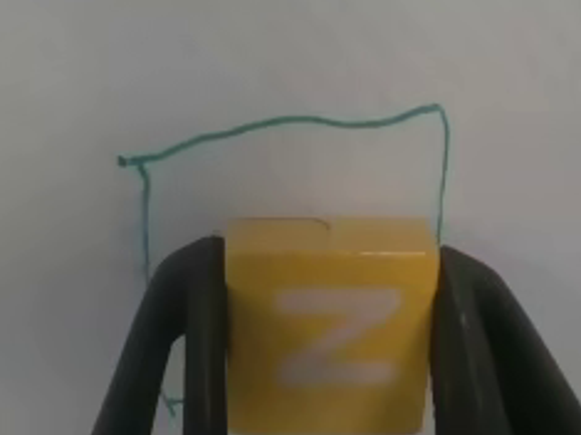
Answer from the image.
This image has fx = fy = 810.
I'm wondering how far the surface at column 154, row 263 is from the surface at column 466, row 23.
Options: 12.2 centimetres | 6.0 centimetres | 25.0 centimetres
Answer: 6.0 centimetres
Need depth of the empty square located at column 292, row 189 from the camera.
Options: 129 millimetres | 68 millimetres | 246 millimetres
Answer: 129 millimetres
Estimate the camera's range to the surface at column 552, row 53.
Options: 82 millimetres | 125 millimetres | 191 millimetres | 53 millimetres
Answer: 125 millimetres
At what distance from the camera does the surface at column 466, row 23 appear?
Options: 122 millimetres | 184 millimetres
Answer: 122 millimetres
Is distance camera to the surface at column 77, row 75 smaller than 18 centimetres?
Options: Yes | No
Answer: Yes
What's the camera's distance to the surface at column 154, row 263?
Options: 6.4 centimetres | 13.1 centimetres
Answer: 13.1 centimetres
